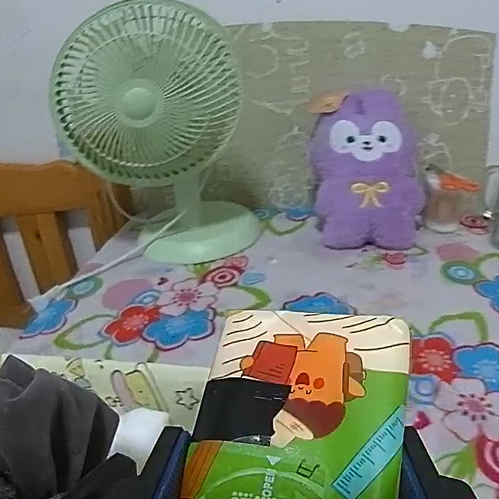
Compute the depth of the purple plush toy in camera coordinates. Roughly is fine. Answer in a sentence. The camera is 55 centimeters from the purple plush toy.
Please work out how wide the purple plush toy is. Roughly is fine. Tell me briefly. Just about 12 centimeters.
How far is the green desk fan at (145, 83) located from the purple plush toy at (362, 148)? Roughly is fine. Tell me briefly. 27 centimeters or so.
